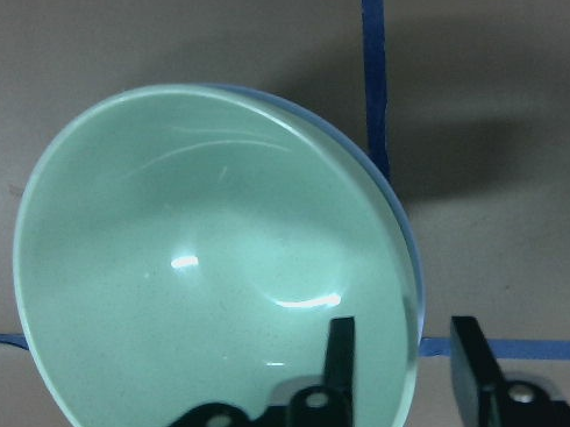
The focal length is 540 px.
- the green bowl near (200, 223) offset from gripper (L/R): left 8.6cm
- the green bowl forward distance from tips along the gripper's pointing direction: 8.8cm
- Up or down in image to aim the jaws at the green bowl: up
